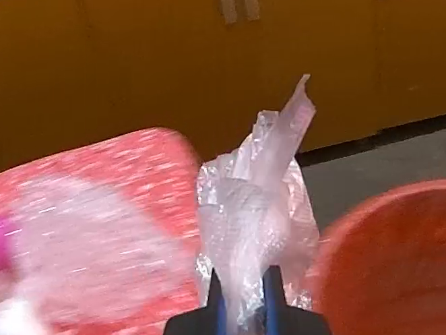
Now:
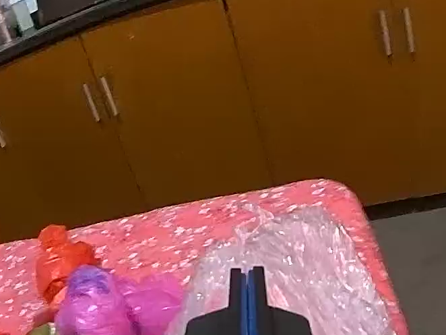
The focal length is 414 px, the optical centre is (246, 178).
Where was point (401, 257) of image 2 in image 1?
hidden
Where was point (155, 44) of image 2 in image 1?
[10, 26]
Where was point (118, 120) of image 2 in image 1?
out of view
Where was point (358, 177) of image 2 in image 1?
[208, 144]
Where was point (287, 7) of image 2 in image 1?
out of view
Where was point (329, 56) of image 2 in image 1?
[173, 28]
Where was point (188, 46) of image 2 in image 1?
[40, 25]
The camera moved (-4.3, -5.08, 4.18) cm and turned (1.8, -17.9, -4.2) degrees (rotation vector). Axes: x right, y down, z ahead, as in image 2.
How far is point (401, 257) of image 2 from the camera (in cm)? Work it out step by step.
In image 1: hidden, so can't triangulate
Depth by eye ≈ 101.5 cm
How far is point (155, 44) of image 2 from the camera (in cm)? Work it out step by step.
In image 1: (10, 26)
Lens distortion: too large to triangulate
Depth by eye ≈ 94.9 cm
